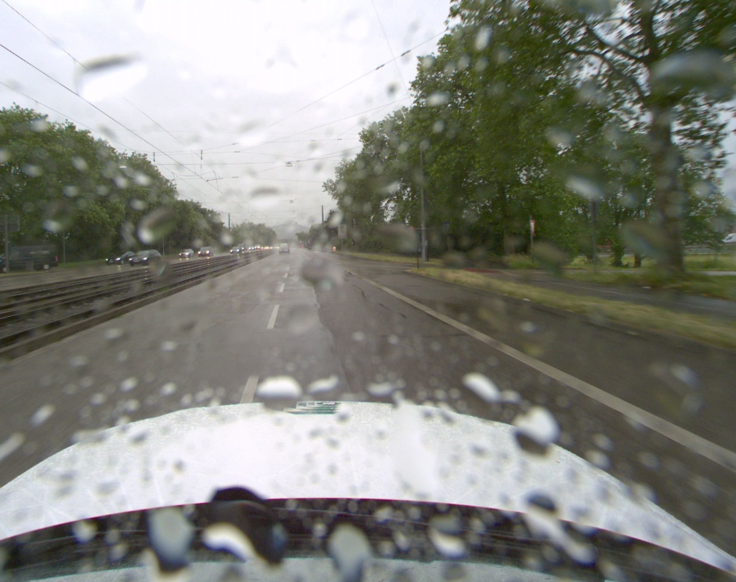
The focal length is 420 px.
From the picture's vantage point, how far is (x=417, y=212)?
42.1 meters

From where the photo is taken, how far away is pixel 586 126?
15705mm

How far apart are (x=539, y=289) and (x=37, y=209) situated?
46580mm

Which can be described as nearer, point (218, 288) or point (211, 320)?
point (211, 320)

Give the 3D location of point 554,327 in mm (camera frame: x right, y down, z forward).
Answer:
(3145, 577, 8116)

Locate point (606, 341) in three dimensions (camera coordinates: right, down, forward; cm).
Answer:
(342, 68, 702)

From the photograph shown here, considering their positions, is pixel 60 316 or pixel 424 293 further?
pixel 424 293

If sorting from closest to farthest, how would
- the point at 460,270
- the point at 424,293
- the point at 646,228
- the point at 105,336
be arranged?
the point at 105,336 < the point at 424,293 < the point at 460,270 < the point at 646,228

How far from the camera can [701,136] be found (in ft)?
49.7

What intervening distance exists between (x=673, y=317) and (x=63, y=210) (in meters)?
54.8

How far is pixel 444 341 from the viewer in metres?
6.90

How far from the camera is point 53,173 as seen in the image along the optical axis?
43.5 metres

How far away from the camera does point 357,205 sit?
57.5 meters

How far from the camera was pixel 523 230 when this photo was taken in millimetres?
32615

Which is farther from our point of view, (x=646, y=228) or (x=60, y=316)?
(x=646, y=228)

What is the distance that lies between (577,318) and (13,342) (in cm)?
982

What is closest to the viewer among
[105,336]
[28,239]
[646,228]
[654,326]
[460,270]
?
[105,336]

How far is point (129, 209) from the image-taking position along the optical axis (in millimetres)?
53619

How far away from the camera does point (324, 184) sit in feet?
255

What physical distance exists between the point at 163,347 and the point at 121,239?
208 feet

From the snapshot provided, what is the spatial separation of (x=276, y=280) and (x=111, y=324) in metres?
9.75

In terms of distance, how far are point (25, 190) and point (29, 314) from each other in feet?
131

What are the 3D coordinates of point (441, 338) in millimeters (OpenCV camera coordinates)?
(1091, 715, 7165)
